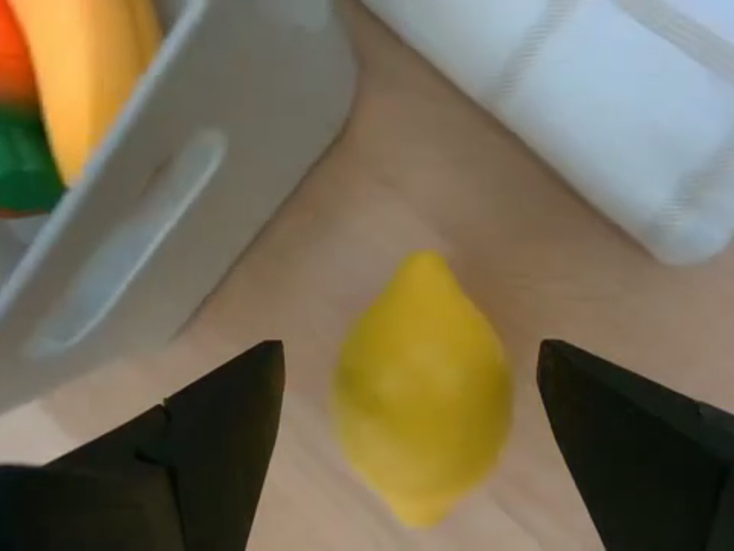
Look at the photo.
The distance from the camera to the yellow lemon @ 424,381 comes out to 103 mm.
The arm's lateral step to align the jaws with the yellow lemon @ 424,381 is 1 mm right.
